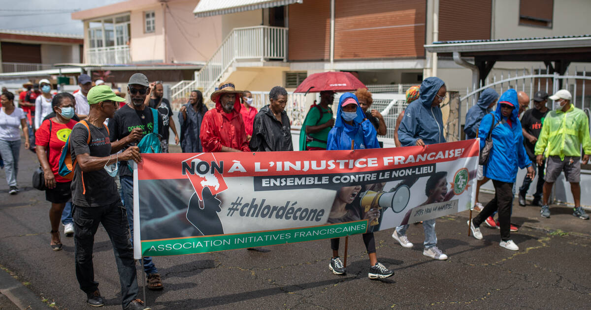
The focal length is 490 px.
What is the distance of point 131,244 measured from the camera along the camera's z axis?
4.23 meters

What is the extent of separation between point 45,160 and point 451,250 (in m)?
4.94

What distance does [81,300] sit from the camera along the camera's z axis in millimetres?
4492

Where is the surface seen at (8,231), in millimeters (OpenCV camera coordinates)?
(-3988, 1056, 6855)

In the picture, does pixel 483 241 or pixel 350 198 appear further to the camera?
pixel 483 241

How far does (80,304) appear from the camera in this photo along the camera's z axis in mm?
4418

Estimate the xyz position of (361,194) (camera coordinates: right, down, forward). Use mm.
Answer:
(654, 386, 4875)

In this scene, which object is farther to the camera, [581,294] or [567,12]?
[567,12]

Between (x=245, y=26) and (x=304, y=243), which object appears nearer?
(x=304, y=243)

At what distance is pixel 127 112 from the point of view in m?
4.69

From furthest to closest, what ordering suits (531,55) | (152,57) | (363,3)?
(152,57)
(363,3)
(531,55)

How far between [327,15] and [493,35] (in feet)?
18.9

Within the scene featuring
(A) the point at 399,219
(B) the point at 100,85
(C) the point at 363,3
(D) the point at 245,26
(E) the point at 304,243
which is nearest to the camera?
(B) the point at 100,85

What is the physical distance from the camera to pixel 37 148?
587 centimetres

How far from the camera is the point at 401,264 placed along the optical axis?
546 centimetres

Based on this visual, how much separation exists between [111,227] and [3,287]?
5.30 feet

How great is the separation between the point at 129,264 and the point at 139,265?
3.96 feet

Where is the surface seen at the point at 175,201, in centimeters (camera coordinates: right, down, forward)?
(-100, 39, 413)

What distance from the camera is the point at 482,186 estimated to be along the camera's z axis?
938cm

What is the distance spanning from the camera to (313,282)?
4.91 meters

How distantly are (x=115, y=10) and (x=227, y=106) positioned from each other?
25287 millimetres

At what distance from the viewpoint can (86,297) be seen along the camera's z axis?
4539mm

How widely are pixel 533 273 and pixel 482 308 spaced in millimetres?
1283
